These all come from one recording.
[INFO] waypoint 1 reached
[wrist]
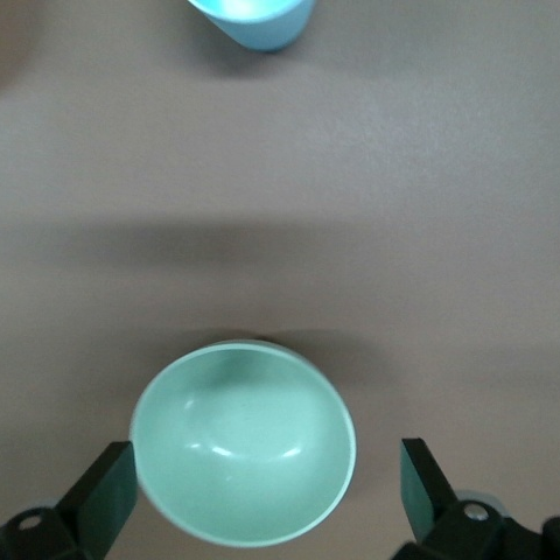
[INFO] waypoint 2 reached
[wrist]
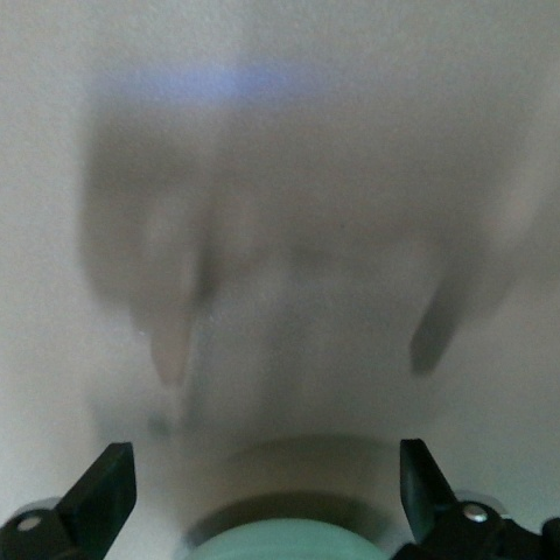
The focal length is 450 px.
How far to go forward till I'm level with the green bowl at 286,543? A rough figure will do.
1 cm

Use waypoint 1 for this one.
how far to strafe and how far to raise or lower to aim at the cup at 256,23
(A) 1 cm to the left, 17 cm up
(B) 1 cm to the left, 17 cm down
A

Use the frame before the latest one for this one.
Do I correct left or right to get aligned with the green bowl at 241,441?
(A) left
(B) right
A

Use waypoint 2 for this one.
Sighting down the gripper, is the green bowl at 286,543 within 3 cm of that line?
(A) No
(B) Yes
A

